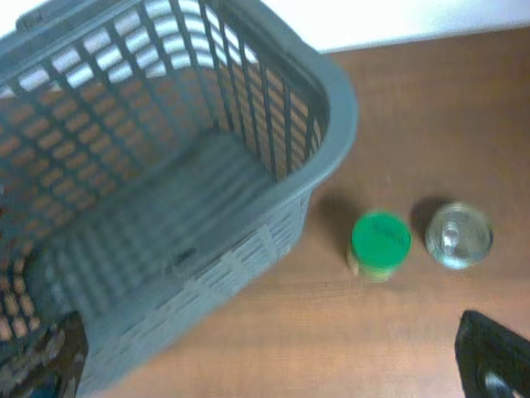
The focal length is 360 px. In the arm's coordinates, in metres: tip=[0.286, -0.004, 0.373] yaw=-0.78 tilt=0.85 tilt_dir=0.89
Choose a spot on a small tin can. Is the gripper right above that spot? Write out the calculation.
Small tin can: at (459, 231)
Where the gripper would land: (307, 350)
Offset right in the image ≈ 0.195 m
Offset up in the image ≈ 0.138 m
Image right, in the arm's axes = (cos(yaw), sin(yaw)) = (cos(-0.78), sin(-0.78)) = (0.711, -0.703)
Image up, in the arm's axes = (-sin(yaw), cos(yaw)) = (0.703, 0.711)
Move = offset right × image right + offset up × image up = 0.195 × (0.711, -0.703) + 0.138 × (0.703, 0.711) = (0.236, -0.039) m
Goal = tip + move = (0.286, -0.004) + (0.236, -0.039) = (0.522, -0.043) m
Length of the move = √(0.236² + (-0.039)²) = 0.239 m
Lined up (within 0.02 m)? 0.239 ≥ 0.02, so no
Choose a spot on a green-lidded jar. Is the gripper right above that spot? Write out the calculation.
Green-lidded jar: at (381, 238)
Where the gripper would land: (307, 350)
Offset right in the image ≈ 0.088 m
Offset up in the image ≈ 0.117 m
Image right, in the arm's axes = (cos(yaw), sin(yaw)) = (cos(-0.78), sin(-0.78)) = (0.711, -0.703)
Image up, in the arm's axes = (-sin(yaw), cos(yaw)) = (0.703, 0.711)
Move = offset right × image right + offset up × image up = 0.088 × (0.711, -0.703) + 0.117 × (0.703, 0.711) = (0.145, 0.021) m
Goal = tip + move = (0.286, -0.004) + (0.145, 0.021) = (0.431, 0.017) m
Length of the move = √(0.145² + 0.021²) = 0.147 m
Lined up (within 0.02 m)? 0.147 ≥ 0.02, so no
